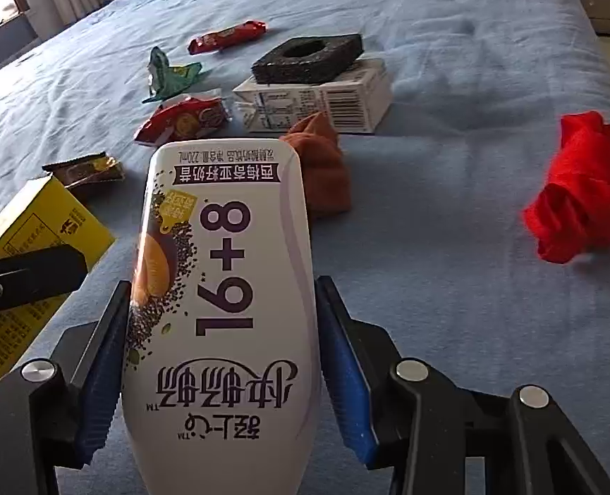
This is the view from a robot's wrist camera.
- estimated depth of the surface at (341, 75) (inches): 11.2
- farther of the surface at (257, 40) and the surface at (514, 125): surface at (257, 40)
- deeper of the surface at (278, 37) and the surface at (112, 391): surface at (278, 37)
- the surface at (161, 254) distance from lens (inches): 4.1
